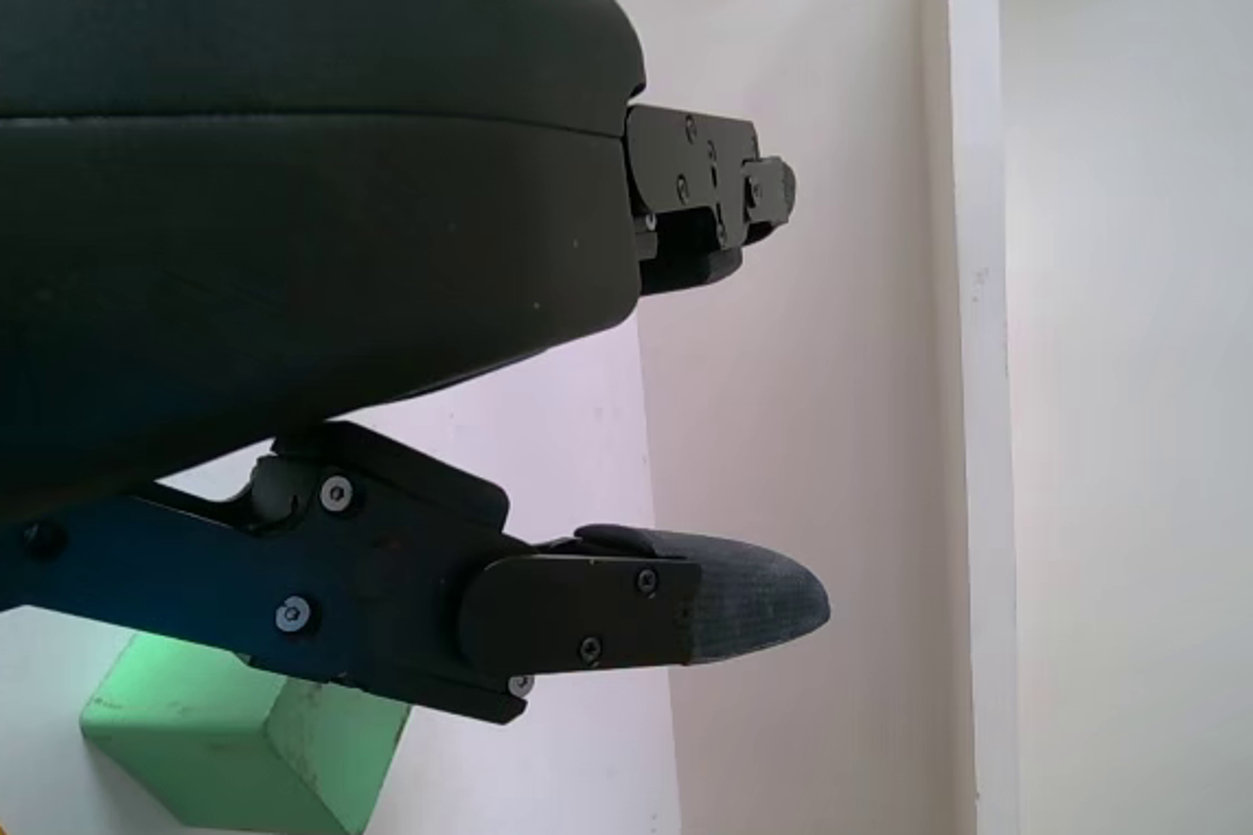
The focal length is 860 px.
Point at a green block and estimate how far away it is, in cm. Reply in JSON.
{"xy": [237, 737], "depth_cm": 15.5}
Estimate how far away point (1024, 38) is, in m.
0.536
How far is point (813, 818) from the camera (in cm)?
59.6
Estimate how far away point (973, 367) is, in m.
0.479
